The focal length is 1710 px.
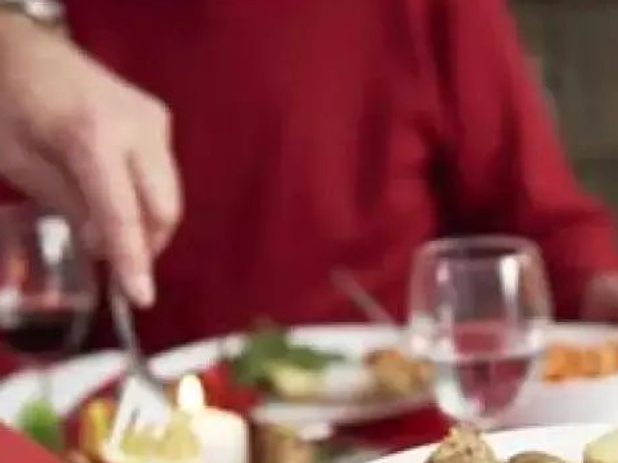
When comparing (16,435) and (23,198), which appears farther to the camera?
(23,198)

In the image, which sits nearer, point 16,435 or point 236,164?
point 16,435

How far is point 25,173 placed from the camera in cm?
136

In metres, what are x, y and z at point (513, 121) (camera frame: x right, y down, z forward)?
(0.24, -0.13, 2.04)

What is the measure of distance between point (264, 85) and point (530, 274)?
0.91 meters

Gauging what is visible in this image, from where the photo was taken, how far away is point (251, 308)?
2.02 meters

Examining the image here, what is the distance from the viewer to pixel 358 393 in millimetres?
1401

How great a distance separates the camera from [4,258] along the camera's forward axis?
1.44 m

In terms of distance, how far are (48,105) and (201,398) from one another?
0.29m

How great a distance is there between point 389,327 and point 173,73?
0.63 metres

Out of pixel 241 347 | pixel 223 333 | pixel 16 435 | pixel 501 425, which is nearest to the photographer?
pixel 16 435

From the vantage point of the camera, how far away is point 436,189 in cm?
212

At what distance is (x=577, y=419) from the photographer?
4.02ft

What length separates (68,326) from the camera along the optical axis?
142 cm

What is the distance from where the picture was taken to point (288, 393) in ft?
4.59

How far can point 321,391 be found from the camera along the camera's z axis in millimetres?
1405

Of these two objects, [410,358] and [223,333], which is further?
[223,333]

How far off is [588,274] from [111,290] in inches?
21.5

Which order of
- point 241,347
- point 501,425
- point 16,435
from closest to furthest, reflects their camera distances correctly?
1. point 16,435
2. point 501,425
3. point 241,347

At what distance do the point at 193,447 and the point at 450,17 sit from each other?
1.10 meters

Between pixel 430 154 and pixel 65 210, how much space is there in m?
0.80

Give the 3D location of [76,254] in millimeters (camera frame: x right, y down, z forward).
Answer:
(-190, 20, 1435)

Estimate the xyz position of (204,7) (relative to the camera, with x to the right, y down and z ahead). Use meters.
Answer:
(-0.12, -0.27, 2.11)
